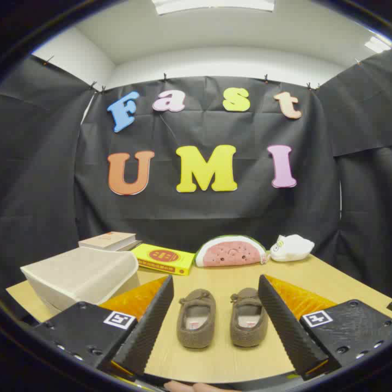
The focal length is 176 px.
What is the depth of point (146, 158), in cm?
102.5
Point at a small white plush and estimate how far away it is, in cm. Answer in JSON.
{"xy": [292, 247], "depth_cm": 68.0}
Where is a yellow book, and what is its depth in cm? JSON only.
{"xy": [162, 259], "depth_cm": 63.6}
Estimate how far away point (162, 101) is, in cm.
105.3
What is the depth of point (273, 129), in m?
1.060
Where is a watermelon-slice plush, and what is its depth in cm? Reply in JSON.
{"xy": [231, 252], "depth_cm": 68.3}
